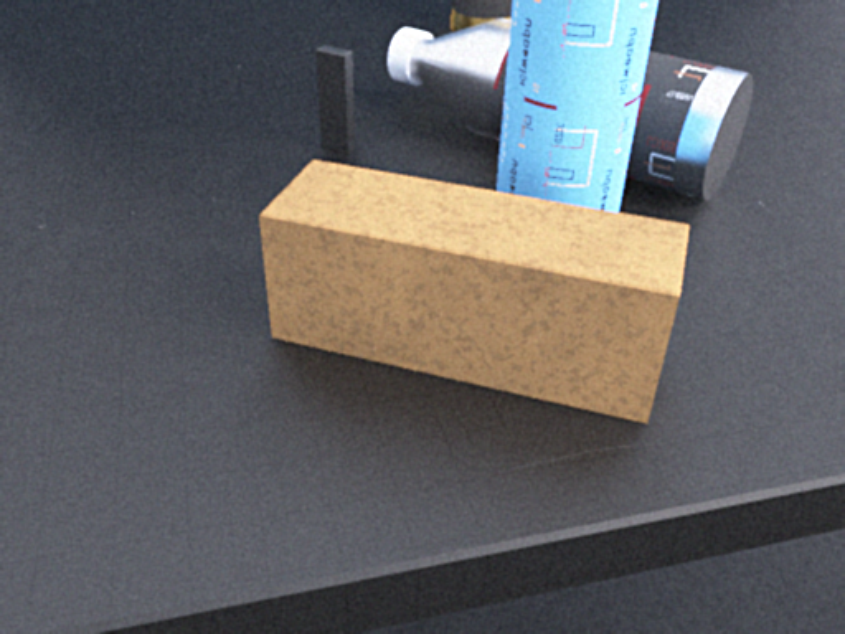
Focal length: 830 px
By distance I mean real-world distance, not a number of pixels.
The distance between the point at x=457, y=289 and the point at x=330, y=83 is 19.7 centimetres.
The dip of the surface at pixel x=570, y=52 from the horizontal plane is 90 degrees.
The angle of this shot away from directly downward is 53 degrees.
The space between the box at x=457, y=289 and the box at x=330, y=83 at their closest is 11.8 centimetres.
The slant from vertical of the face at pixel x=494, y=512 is 90 degrees.
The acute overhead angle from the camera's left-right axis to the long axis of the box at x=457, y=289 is 18 degrees.
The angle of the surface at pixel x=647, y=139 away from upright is 5 degrees.
